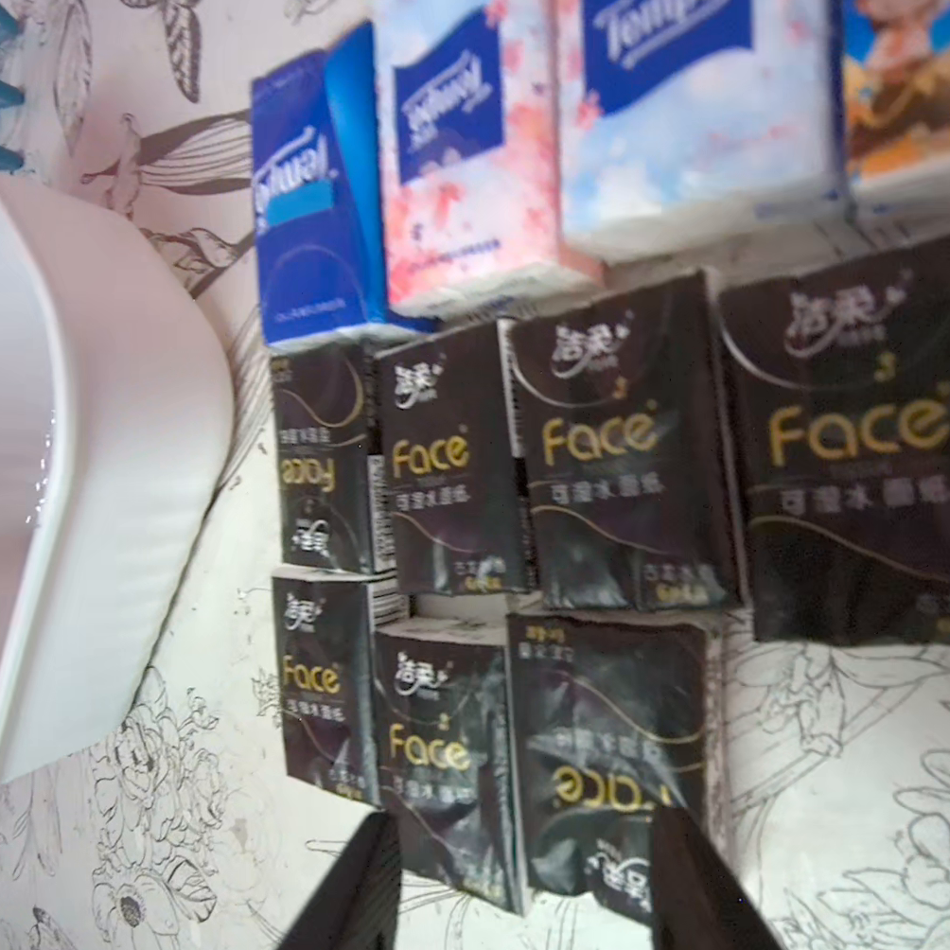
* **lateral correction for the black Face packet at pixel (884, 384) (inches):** 2.3 to the right
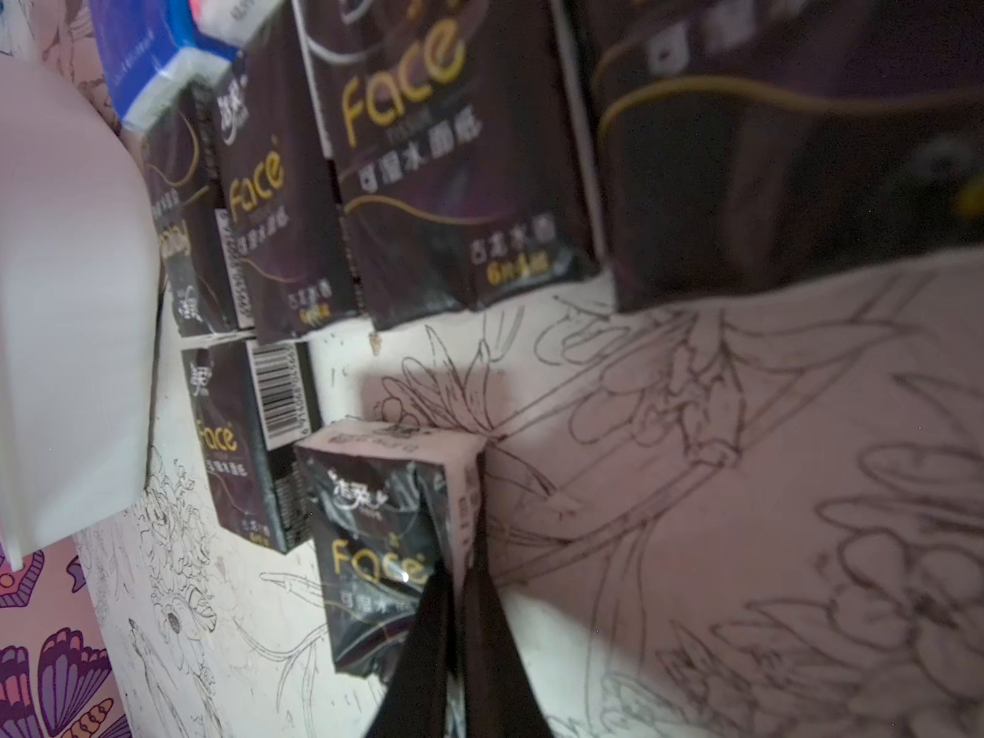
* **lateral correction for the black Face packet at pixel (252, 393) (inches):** 2.4 to the left
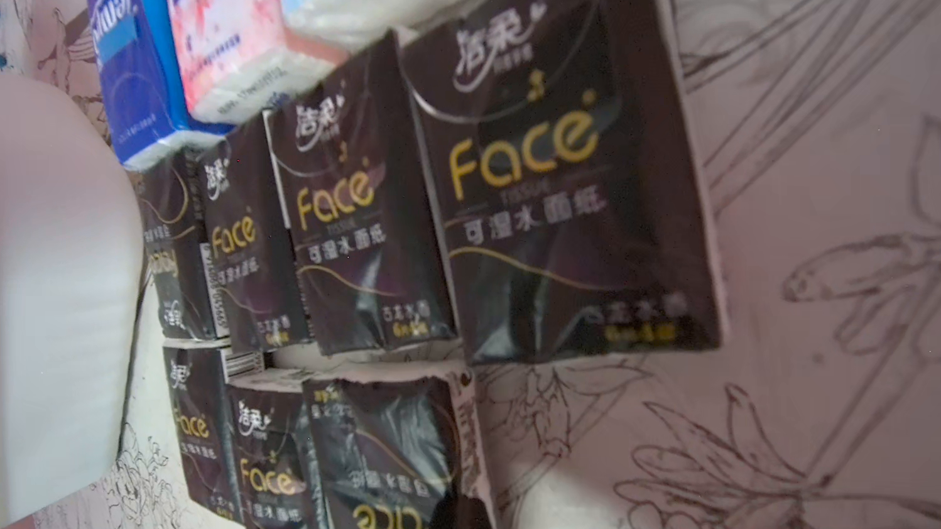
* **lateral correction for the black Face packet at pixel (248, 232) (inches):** 2.5 to the left
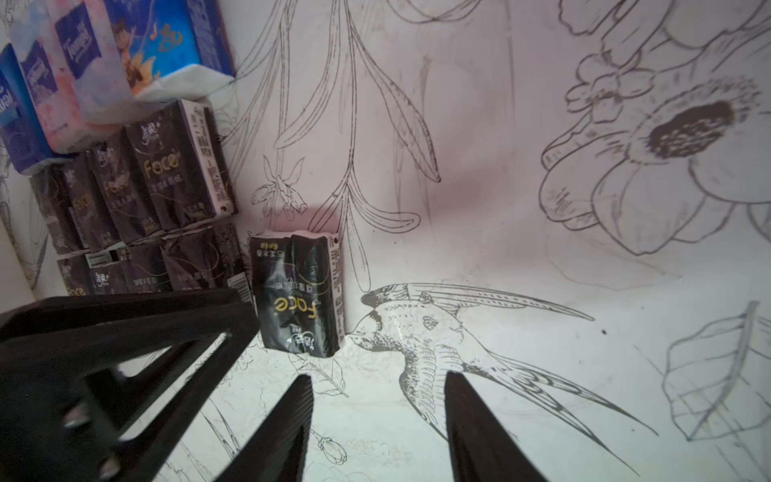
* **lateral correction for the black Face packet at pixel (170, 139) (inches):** 4.7 to the left
